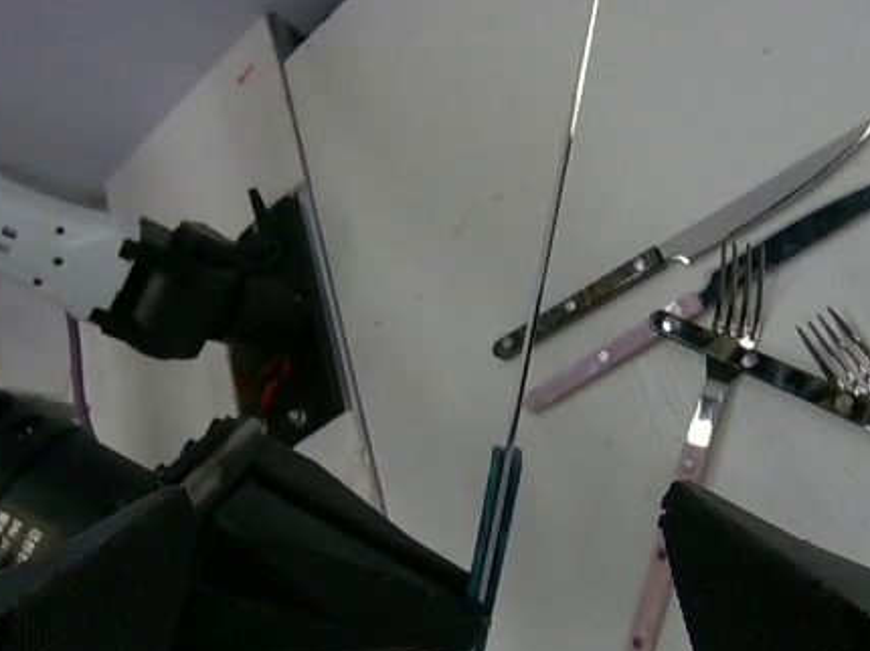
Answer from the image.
[request] If the gripper needs to retreat from the shiny blade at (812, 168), does it go right or left from the camera's viewpoint?
[reply] left
[request] If the robot shifts sideways to the camera's left, does it go away from or toward the shiny blade?
[reply] away from
